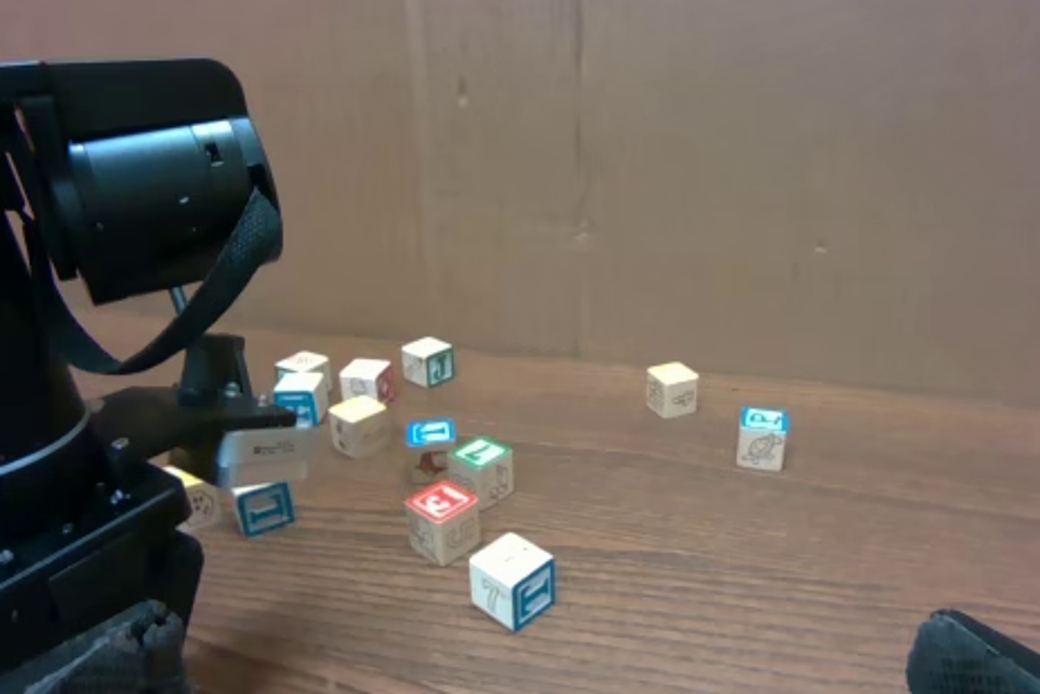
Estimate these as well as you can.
(1) which way does the blue-printed white cube @ [513, 569] move in the image to get to the pale cube @ [484, 459], up or down?
Solution: up
(2) Does the red-faced cube @ [443, 510] measure wider than 20 mm? (Y/N)
Solution: Y
(3) Is the blue-printed white cube @ [513, 569] skinnier than 60 mm? (Y/N)
Solution: Y
(4) Camera directions only: what left/right, up/down and forward/back move takes the pale cube @ [484, 459] to the red-faced cube @ [443, 510]? (Unit: mm) Count right and down and forward as positive.
Solution: [-17, +23, -47]
